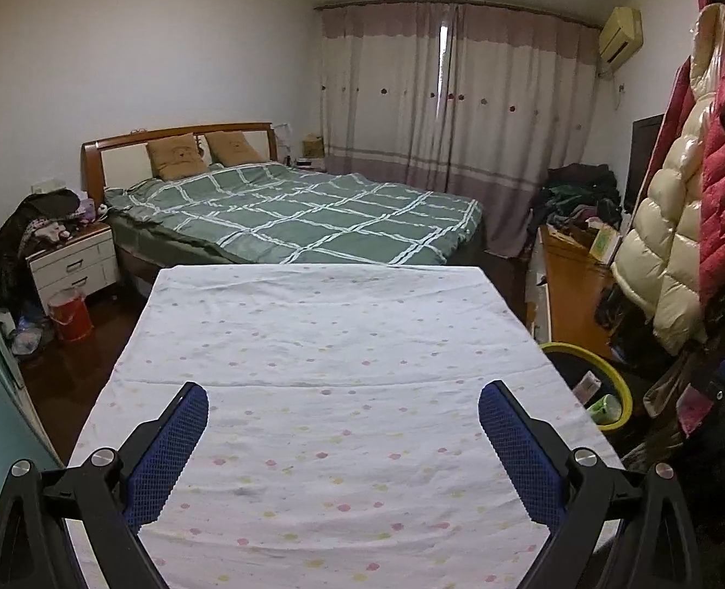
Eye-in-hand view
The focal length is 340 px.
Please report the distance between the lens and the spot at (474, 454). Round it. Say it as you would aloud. thirty centimetres
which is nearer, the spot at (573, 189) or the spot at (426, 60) the spot at (573, 189)
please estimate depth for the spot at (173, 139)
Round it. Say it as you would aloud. one hundred ninety-nine centimetres
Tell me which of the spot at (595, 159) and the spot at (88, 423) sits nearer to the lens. the spot at (88, 423)
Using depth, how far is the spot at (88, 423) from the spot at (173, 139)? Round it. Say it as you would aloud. two hundred forty-one centimetres
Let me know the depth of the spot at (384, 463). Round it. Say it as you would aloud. twenty-nine centimetres
